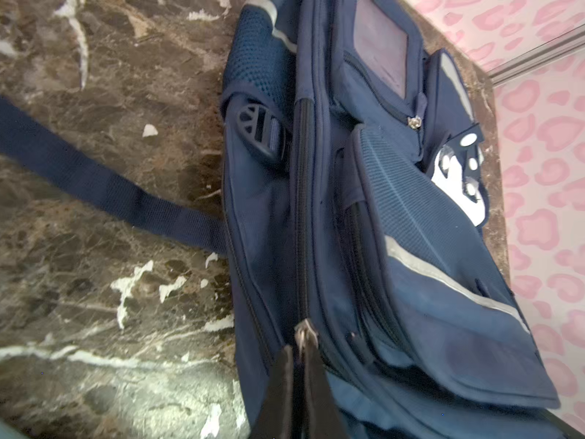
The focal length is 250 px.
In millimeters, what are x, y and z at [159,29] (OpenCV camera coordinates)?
(-104, -140, 194)

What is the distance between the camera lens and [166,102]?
0.192 m

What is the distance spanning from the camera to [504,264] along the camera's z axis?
56.5 centimetres

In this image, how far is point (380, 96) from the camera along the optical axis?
215mm

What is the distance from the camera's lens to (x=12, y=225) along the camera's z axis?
0.142 m

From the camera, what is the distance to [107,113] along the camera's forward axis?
17.1cm

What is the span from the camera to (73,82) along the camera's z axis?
16.2cm

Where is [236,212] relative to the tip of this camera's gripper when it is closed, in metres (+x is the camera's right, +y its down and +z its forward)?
(-0.032, -0.054, 0.039)

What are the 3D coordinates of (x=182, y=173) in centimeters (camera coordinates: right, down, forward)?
(-8.6, -3.3, 19.4)

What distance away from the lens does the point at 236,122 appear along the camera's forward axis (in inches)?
5.82

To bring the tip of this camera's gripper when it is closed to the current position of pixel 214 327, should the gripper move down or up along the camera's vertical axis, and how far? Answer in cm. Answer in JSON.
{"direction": "down", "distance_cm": 3.1}

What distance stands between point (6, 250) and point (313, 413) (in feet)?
0.607

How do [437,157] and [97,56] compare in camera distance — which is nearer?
[97,56]

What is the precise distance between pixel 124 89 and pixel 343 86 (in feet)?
0.520

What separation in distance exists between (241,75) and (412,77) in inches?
7.81

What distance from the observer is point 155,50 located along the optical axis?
191mm

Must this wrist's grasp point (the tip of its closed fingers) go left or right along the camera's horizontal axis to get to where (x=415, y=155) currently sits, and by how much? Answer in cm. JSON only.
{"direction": "right", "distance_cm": 11.8}

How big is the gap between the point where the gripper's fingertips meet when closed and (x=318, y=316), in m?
0.019

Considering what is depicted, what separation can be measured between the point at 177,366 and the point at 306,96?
198mm

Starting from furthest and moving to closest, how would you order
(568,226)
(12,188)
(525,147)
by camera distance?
1. (525,147)
2. (568,226)
3. (12,188)

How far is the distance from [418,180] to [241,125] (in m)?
0.132

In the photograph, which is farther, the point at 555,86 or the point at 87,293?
the point at 555,86

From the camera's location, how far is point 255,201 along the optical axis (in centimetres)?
14.1

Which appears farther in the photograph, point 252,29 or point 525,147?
point 525,147

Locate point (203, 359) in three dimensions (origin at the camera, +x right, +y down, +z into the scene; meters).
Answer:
(-0.069, 0.101, 0.191)

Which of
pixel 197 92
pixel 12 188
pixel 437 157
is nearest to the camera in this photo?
pixel 12 188

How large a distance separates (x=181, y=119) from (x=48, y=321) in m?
0.151
